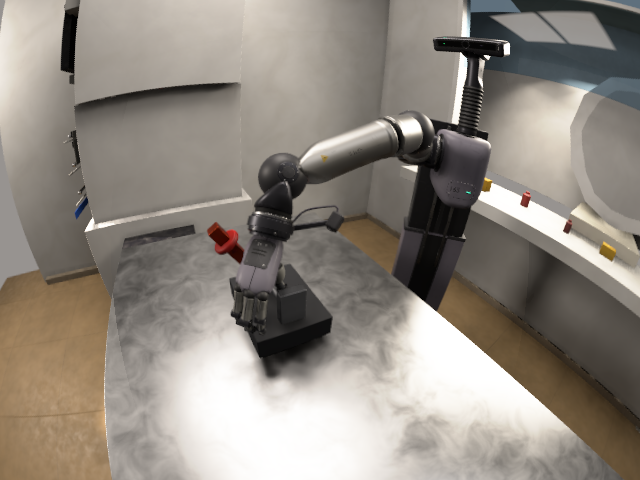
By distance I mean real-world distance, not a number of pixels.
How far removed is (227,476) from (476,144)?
0.917 m

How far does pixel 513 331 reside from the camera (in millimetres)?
1545

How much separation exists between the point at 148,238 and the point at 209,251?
710mm

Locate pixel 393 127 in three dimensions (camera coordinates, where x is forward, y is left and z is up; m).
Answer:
(0.397, -0.120, 0.183)

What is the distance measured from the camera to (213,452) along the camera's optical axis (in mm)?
270

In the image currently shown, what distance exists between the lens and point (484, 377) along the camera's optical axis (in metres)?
0.397

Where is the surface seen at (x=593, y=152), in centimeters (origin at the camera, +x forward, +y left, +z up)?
(107.6, -190.3, 60.9)

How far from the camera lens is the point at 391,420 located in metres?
0.339

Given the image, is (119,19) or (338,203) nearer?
(119,19)

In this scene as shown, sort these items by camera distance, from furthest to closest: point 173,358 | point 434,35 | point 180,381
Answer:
1. point 434,35
2. point 173,358
3. point 180,381

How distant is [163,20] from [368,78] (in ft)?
6.587

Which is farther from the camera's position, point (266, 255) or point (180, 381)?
point (180, 381)

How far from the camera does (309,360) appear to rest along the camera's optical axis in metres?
0.440

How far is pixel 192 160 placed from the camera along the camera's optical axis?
4.003 feet

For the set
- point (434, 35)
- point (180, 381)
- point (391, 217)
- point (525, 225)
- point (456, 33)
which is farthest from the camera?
point (391, 217)

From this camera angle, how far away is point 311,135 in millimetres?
2293

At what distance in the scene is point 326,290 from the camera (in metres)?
0.615

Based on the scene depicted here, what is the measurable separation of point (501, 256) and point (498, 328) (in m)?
0.543

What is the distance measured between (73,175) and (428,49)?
10.137ft

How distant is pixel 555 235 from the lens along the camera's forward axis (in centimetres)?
101.5

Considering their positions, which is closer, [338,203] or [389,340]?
[389,340]

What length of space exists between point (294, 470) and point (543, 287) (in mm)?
1976

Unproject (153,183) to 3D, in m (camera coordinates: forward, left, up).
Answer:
(1.162, 0.853, 0.289)
